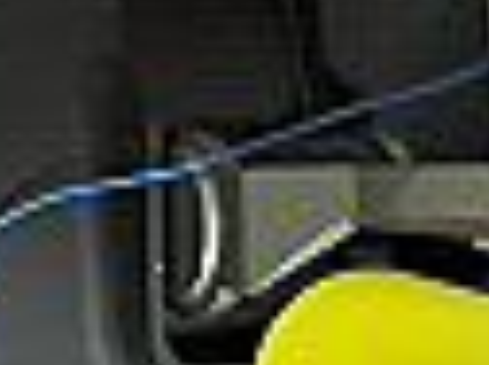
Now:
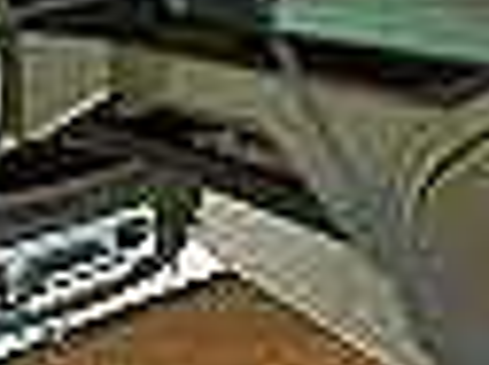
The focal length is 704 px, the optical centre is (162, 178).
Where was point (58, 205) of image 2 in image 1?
out of view
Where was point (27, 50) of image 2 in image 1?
[250, 190]
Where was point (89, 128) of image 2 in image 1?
[324, 270]
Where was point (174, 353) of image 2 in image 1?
out of view
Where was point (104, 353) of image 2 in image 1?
out of view
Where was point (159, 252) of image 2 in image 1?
out of view
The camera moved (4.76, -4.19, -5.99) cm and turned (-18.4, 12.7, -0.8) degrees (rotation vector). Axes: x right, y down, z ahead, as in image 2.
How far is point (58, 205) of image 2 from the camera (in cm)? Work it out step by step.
Same point in image 1: out of view, so can't triangulate
Estimated depth ≈ 61.6 cm
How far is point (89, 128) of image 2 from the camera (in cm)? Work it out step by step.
Same point in image 1: (324, 270)
Lens distortion: small
Corrected for the turn = (324, 270) rotated by (18.4, -12.7, 0.8) degrees = (165, 42)
Parallax in y = 42 - 128 = -86 px
Pixels from centre = 42 - 178 = -136 px
Depth = (focal length * move down - pixels from centre * move ahead) / parallax = (704 * (-4.19) - (-136) * (-5.99)) / (-86) = (-2949.76 - 814.64) / (-86) = -3764.4 / (-86) = 43.8 cm
